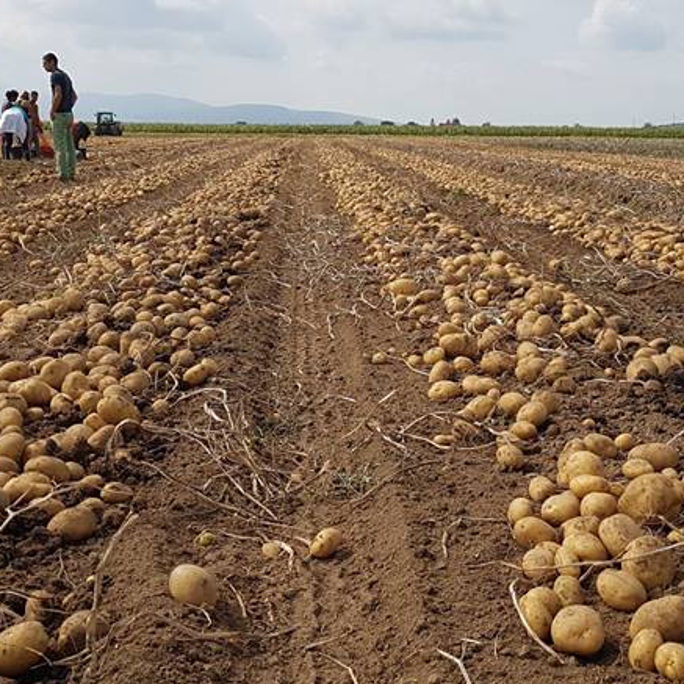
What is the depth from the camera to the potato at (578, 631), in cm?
248.4
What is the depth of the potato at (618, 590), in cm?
264.8
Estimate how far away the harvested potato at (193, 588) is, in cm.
270.5
